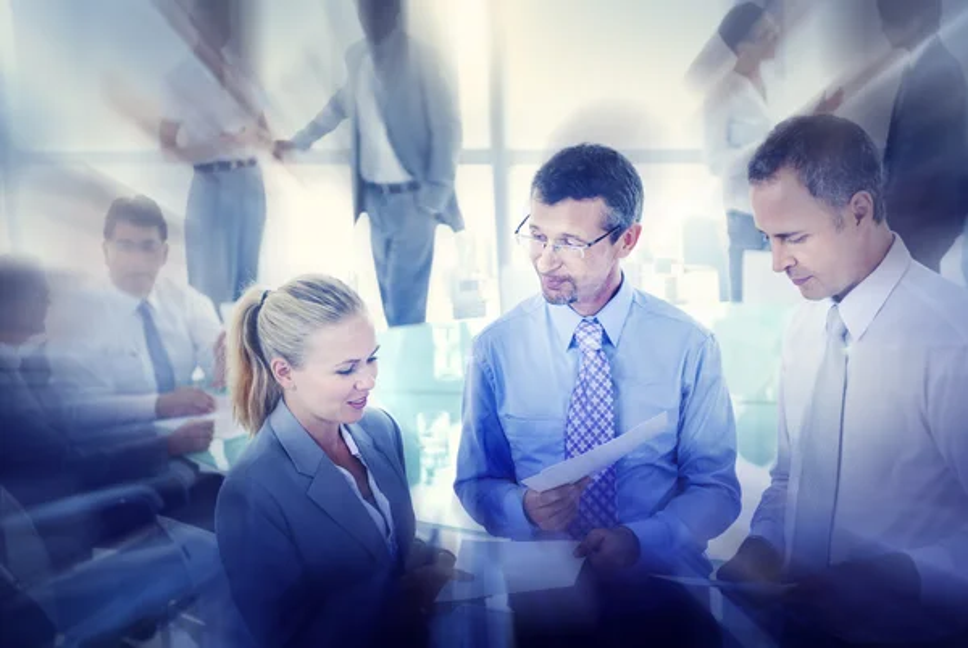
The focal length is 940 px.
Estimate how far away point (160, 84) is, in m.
1.437
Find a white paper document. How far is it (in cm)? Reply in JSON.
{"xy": [512, 568], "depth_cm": 140.4}
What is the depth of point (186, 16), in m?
1.415
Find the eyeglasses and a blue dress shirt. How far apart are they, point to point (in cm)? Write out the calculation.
Eyeglasses: pixel (559, 244), depth: about 134.0 cm
Blue dress shirt: pixel (646, 387), depth: about 134.7 cm
Offset in the image plane: about 24.1 cm
Depth offset = 134.7 - 134.0 = 0.7 cm
Straight-line distance = sqrt(offset in the image plane^2 + depth offset^2) = sqrt(24.1^2 + 0.7^2) = 24.1 cm
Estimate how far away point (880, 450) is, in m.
1.291
